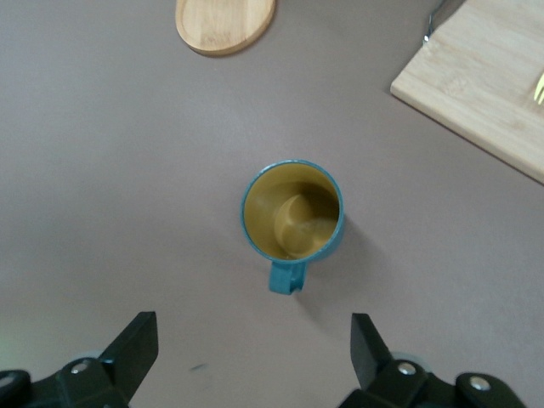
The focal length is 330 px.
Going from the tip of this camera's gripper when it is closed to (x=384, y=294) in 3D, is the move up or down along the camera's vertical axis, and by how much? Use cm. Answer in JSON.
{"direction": "down", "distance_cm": 2.2}

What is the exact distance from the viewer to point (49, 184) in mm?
449

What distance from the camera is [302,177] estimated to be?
0.301 meters

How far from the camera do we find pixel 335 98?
0.374 metres

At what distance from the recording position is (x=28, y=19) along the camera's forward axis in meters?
0.532

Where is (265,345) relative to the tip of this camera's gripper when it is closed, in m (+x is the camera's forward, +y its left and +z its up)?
(0.170, -0.001, -0.078)

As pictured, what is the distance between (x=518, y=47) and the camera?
0.320 m

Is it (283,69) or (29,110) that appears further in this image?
(29,110)

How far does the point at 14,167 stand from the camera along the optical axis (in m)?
0.471

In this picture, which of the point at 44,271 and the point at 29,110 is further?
the point at 29,110

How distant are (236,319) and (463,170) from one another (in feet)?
0.906

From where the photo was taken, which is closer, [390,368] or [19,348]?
[390,368]

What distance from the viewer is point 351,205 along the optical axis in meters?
0.344

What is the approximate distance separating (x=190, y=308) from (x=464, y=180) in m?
0.314

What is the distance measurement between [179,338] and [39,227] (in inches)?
10.00

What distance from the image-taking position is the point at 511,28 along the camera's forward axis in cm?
32.5

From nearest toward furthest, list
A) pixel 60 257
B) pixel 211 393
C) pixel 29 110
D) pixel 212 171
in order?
pixel 211 393
pixel 212 171
pixel 60 257
pixel 29 110

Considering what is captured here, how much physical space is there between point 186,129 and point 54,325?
29.0 cm

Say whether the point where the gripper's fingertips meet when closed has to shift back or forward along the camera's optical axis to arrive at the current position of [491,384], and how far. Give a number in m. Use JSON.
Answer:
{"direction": "back", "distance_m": 0.071}

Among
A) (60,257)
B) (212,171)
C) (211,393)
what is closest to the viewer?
(211,393)

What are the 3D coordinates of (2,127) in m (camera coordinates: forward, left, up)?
(0.494, 0.412, 0.121)

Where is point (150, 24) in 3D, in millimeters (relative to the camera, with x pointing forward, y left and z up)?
(467, 178, 262)

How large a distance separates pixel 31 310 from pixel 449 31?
0.585 m

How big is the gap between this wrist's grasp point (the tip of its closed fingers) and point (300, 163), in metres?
0.142

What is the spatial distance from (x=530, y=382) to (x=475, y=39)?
322mm

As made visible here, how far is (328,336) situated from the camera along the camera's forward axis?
0.322 m

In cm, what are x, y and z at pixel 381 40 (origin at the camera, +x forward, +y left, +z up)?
(37.5, -12.2, 19.2)
